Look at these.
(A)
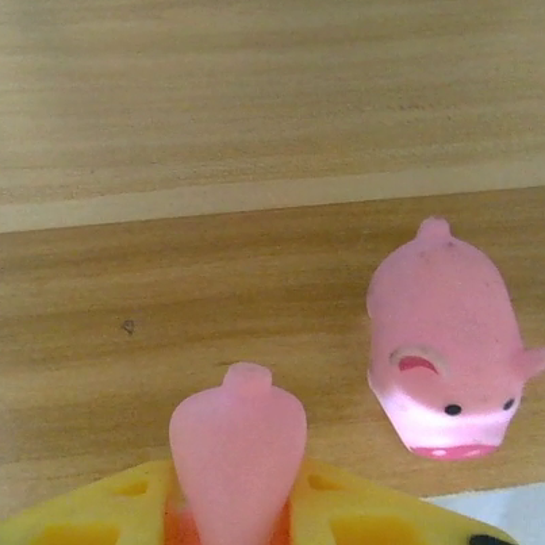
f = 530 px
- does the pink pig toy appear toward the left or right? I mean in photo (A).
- right
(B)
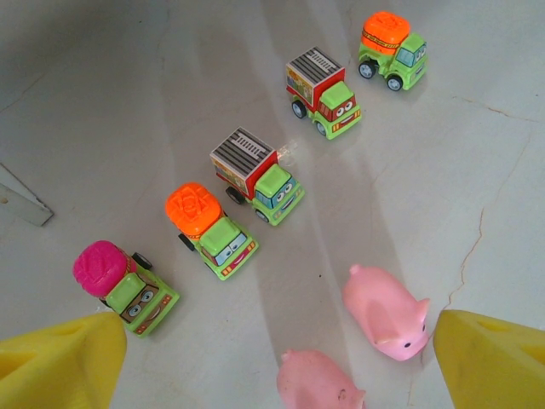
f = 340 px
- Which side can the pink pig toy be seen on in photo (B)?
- right
